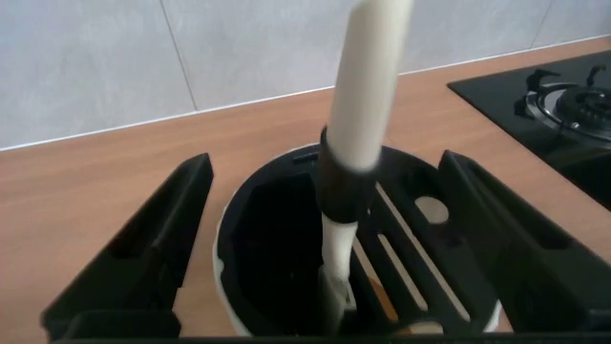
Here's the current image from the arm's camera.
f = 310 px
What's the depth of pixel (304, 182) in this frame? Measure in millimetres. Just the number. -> 196
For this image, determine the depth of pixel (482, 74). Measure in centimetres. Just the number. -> 57.7
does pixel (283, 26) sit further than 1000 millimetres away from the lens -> Nope.
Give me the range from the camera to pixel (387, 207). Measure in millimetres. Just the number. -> 173
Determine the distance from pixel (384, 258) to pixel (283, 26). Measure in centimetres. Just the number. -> 53.6
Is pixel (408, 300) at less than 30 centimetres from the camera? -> Yep.
